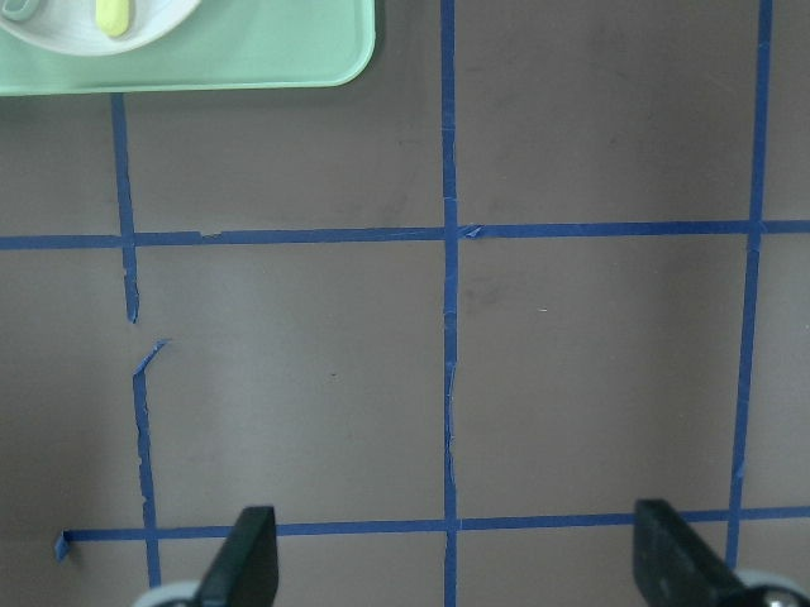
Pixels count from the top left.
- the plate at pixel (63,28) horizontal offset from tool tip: 26.0 cm to the left
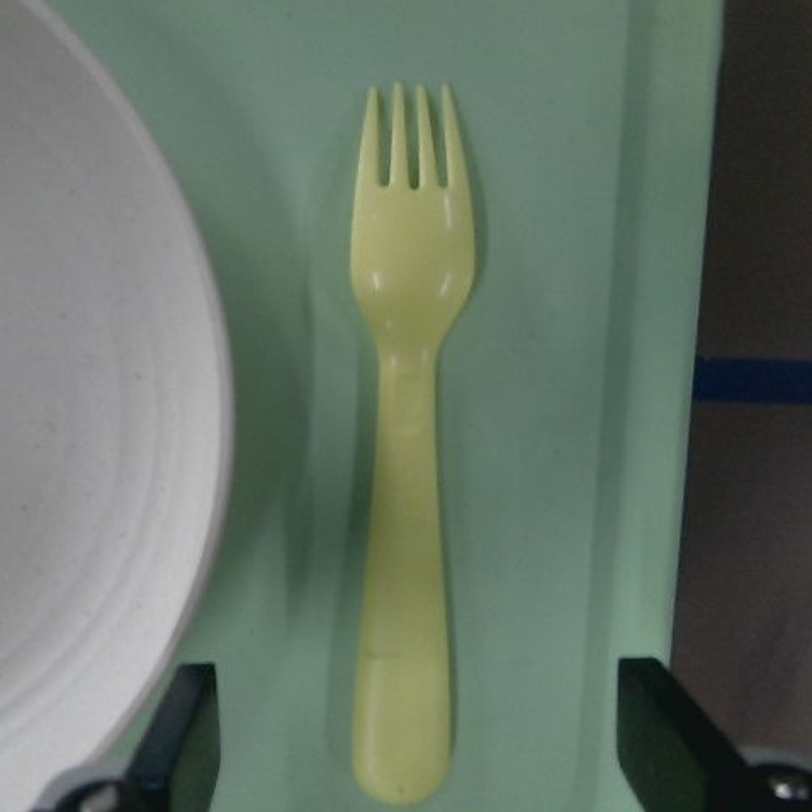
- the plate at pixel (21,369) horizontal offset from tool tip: 8.3 cm to the left
